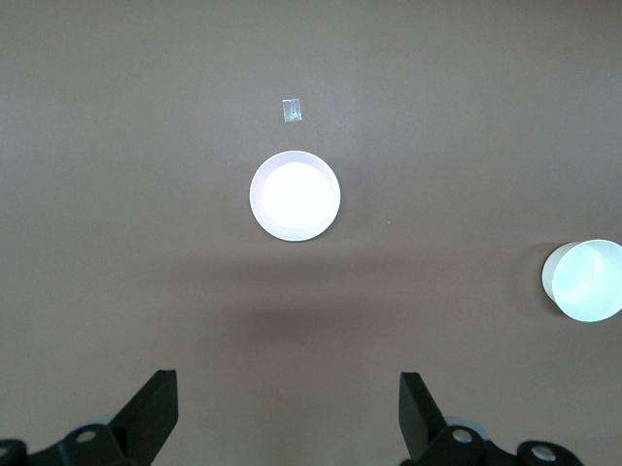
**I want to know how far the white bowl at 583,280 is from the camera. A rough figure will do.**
0.56m

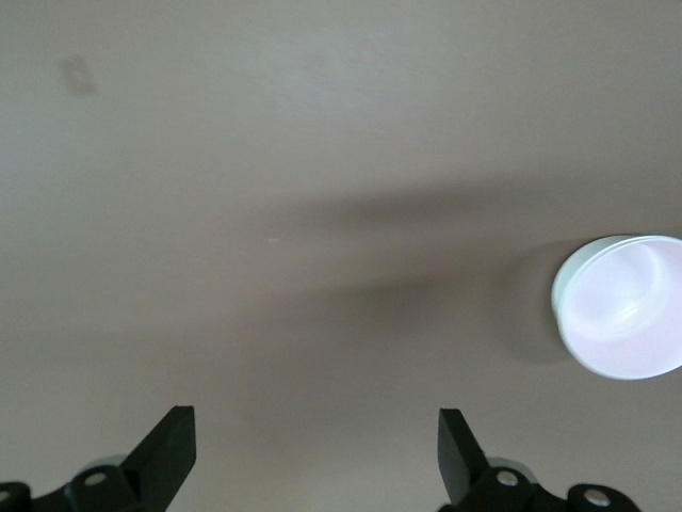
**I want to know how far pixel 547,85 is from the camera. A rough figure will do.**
0.32m

